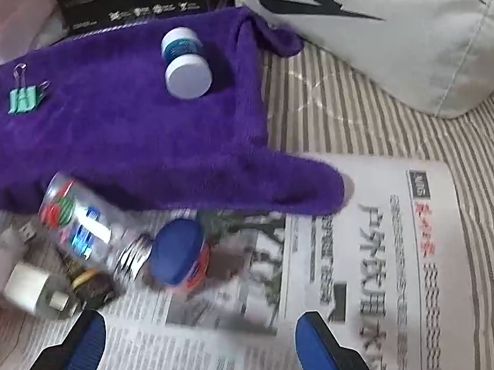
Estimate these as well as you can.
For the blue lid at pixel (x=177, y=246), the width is two centimetres.
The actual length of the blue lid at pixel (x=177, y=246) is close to three centimetres.
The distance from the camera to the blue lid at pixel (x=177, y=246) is sixteen centimetres.
